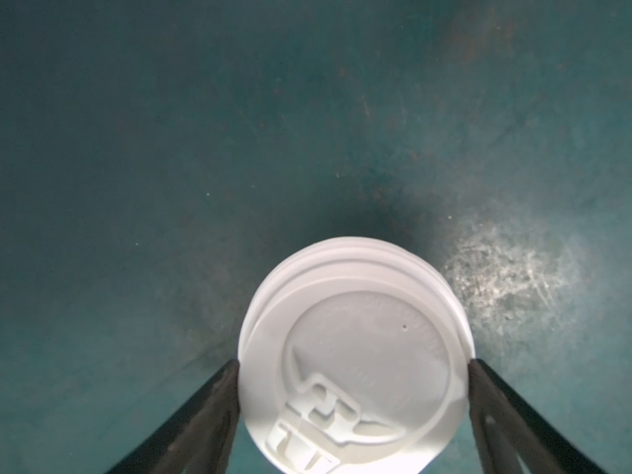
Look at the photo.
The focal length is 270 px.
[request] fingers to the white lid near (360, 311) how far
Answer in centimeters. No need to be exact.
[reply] 3 centimeters
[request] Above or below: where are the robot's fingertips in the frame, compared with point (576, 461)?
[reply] above
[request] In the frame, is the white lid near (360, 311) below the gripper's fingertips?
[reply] no
